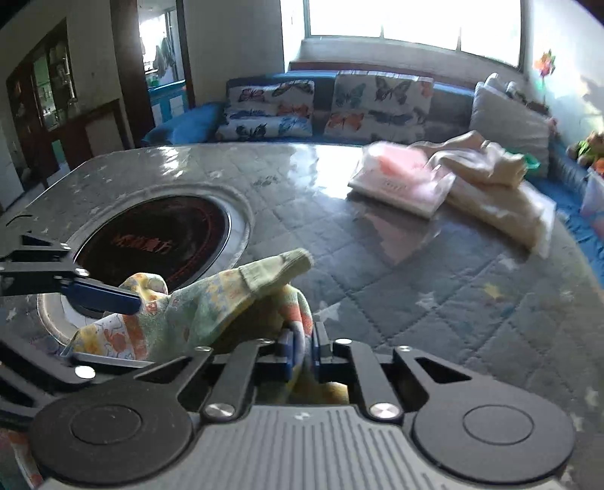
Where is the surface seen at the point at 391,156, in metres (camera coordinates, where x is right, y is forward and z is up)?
(0.113, 0.326, 0.133)

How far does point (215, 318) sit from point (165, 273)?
17.4cm

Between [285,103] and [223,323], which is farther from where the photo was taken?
[285,103]

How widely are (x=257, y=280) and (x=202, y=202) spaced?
285 mm

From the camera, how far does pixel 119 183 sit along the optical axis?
1.533 feet

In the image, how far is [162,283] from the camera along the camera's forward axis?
22.3cm

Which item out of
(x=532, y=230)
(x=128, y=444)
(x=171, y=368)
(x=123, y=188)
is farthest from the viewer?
(x=123, y=188)

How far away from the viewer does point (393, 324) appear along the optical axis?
0.21 metres

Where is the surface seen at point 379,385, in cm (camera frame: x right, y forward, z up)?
(2.1, 6.7, -3.3)

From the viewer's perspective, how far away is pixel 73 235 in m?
0.34

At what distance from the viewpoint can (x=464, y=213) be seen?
323 mm

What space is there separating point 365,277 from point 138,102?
2.97 metres

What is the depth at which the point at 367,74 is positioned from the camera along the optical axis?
4.582 feet

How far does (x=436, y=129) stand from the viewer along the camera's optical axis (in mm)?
1489

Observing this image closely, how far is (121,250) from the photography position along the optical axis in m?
0.31

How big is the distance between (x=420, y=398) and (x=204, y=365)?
64 millimetres

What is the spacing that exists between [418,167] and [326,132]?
147.1cm

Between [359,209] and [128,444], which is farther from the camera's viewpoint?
[359,209]

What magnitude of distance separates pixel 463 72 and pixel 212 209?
2.55 meters

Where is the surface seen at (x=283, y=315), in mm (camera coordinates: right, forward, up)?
(-9, 134, -26)

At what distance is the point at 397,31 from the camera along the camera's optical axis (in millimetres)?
1763

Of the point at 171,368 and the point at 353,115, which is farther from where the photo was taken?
the point at 353,115

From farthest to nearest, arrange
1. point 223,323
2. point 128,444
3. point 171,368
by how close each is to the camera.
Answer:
point 223,323 → point 171,368 → point 128,444
